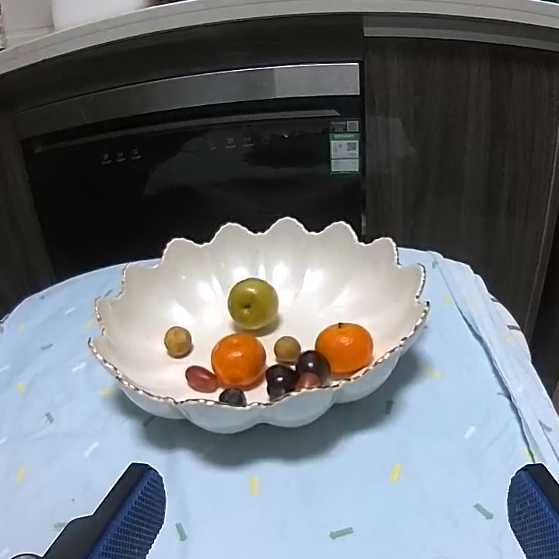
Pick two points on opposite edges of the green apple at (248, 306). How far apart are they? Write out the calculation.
Real size ≈ 4.7 cm
Endpoints: (227, 306), (279, 306)
Apparent size = 279 - 227 = 52 px
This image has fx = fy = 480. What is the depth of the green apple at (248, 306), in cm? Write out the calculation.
Depth = focal length · real size / apparent size = 480 · 4.7 / 52 = 43.4 cm
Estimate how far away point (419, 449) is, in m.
0.330
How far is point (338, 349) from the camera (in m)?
0.375
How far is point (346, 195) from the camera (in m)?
0.737
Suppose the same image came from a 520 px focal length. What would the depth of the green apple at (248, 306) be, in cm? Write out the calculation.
Depth = focal length · real size / apparent size = 520 · 4.7 / 52 = 47.0 cm
